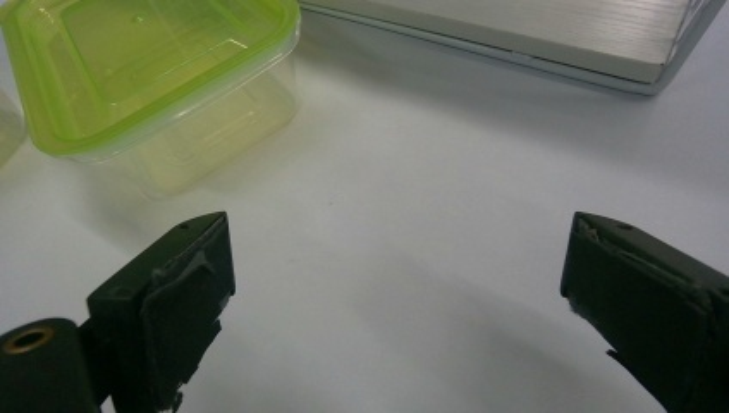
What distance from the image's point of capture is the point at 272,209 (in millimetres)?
161

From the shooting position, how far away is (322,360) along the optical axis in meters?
0.126

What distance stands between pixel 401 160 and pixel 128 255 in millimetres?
126

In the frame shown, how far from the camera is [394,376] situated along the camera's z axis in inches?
4.72

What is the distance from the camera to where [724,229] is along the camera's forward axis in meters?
0.128

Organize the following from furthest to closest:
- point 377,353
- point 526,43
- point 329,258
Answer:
point 526,43 → point 329,258 → point 377,353

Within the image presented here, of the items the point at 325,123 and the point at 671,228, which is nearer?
the point at 671,228

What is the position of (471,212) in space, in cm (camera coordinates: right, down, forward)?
(4.2, 0.3, 14.6)

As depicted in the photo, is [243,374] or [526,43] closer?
[243,374]

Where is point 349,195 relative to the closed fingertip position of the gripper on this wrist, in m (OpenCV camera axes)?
(-0.015, -0.011, 0.047)

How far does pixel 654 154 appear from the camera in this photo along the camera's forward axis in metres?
0.147

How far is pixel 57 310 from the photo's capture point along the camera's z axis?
0.500ft

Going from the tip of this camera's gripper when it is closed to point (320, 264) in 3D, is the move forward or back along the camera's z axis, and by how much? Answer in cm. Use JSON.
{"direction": "forward", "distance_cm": 3.2}

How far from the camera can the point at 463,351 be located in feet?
0.396

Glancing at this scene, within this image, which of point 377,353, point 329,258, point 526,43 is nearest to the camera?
point 377,353

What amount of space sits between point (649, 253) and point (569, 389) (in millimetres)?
64

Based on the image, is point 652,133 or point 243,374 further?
point 652,133

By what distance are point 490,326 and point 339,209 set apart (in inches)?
2.86

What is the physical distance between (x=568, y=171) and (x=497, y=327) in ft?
0.232

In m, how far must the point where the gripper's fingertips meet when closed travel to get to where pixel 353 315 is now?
0.040

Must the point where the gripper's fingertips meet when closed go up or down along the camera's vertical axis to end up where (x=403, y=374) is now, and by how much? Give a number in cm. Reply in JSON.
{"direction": "down", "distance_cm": 4.8}

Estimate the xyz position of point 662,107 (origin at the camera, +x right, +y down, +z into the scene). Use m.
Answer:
(0.127, -0.042, 0.157)

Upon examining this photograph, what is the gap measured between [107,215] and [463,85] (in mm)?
181

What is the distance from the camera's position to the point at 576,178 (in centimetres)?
14.7

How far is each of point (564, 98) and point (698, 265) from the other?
124mm

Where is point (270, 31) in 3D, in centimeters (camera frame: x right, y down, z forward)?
(-3.7, -7.0, 14.9)

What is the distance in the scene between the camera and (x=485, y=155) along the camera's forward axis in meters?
0.159
